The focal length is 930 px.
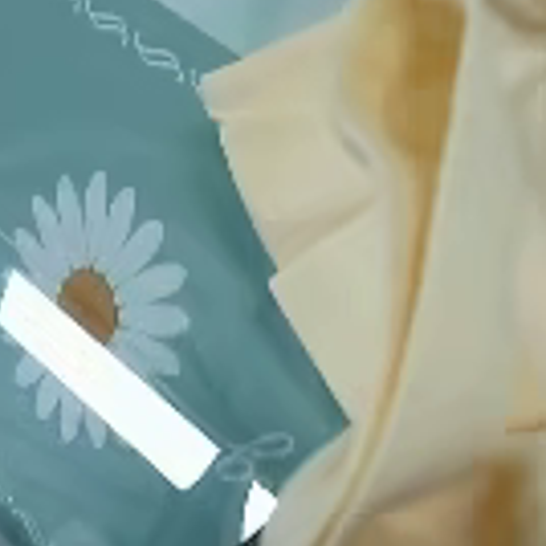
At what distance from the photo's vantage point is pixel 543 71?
0.291 meters

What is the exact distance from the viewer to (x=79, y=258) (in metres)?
0.433

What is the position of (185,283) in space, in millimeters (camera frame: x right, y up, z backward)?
(-37, -4, -395)

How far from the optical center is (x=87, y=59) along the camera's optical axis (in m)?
0.425

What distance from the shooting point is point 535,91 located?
0.289m

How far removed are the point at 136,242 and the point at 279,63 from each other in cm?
11.0

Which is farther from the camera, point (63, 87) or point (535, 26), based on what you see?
point (63, 87)

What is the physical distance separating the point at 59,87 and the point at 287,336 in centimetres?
16.7

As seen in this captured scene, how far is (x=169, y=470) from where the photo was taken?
40.5cm

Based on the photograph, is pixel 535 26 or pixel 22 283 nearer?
pixel 535 26

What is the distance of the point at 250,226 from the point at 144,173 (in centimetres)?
6.4

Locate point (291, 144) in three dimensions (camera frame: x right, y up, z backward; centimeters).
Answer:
(0.7, 4.6, -34.2)

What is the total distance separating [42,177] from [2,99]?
0.046m

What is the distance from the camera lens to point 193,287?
1.287ft

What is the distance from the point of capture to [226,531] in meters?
0.388

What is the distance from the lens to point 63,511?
0.443m

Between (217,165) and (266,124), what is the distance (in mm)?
41

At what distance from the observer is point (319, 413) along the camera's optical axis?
0.357 metres

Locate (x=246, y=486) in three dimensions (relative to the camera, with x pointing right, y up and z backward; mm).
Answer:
(-11, -89, -381)

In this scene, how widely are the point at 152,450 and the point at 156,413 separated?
0.056 feet
